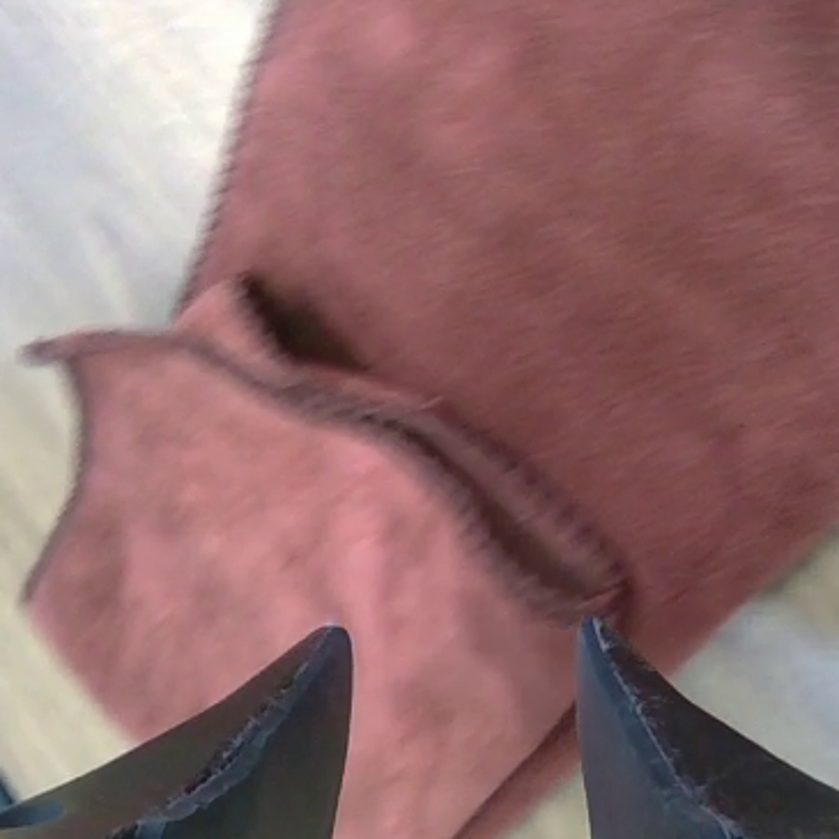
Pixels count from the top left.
Could you work out how far sideways the hand has to go to line up with the towel at (444, 486)? Answer in a sentence.
Answer: Seen from the wrist camera, the towel at (444, 486) is offset from the fingertips by 0.4 centimeters left.
how far till the fingertips are even with the towel at (444, 486)
Answer in a sentence.
Answer: The fingertips would come level with the towel at (444, 486) after a forward move of 3.7 centimeters.
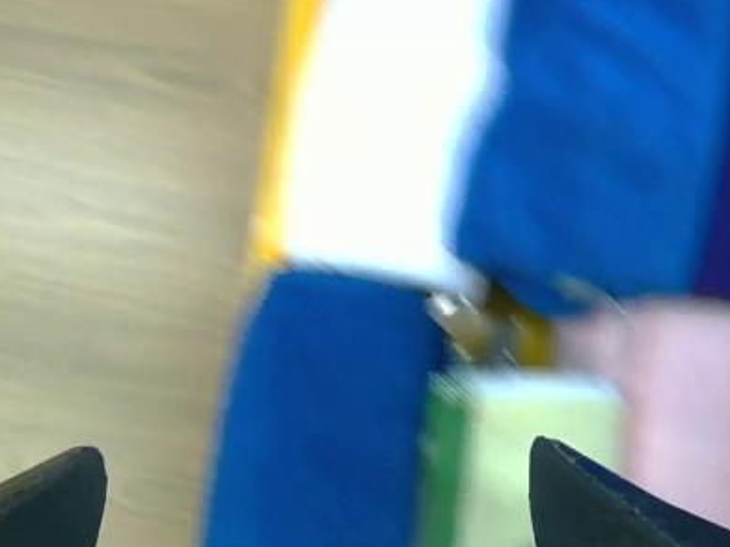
Could you work out how far sideways the hand has to go to line up with the white roll at (393, 99)? Answer in a sentence.
Answer: Seen from the wrist camera, the white roll at (393, 99) is offset from the fingertips by 2.4 centimeters right.
how far till the fingertips are even with the white roll at (393, 99)
Answer in a sentence.
Answer: The fingertips would come level with the white roll at (393, 99) after a forward move of 15.4 centimeters.
